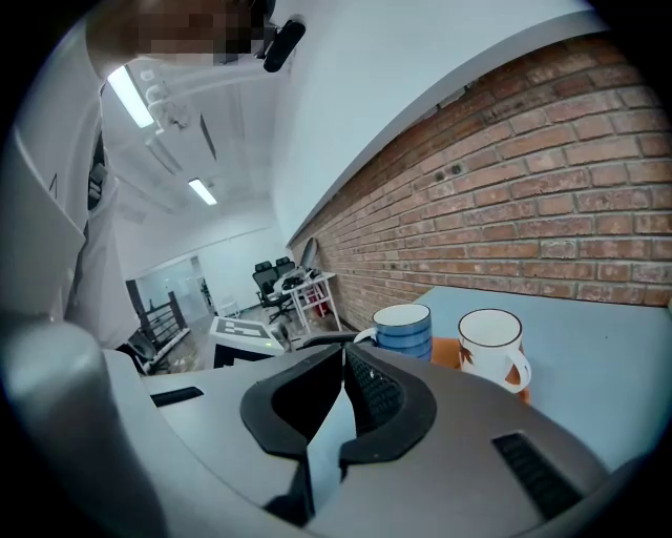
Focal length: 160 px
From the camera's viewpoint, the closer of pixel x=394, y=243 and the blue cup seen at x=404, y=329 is the blue cup seen at x=404, y=329.
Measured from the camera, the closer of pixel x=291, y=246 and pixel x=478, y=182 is pixel x=478, y=182.
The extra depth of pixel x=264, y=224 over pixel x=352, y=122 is 3.42m.
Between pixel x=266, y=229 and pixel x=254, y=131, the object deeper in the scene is pixel x=266, y=229.
